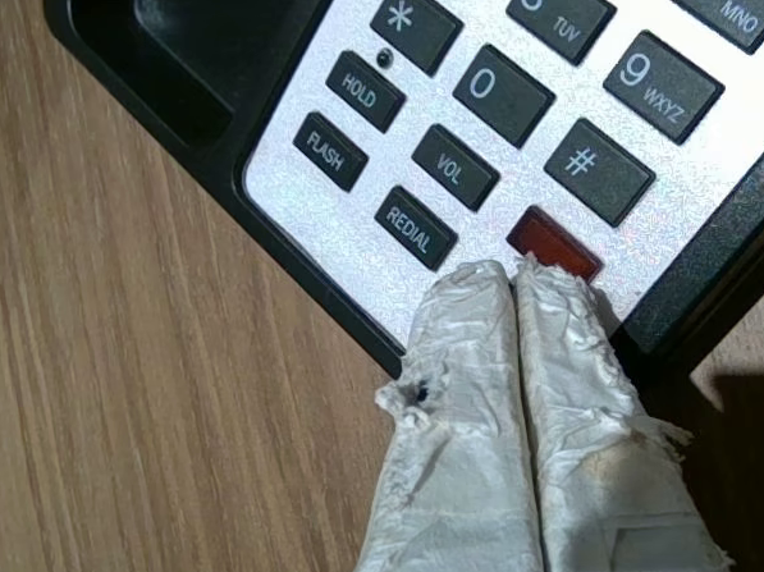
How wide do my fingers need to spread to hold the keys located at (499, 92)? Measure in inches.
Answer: 0.4in
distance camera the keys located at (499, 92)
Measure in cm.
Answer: 13.8cm
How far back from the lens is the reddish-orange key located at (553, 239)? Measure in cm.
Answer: 13.6cm
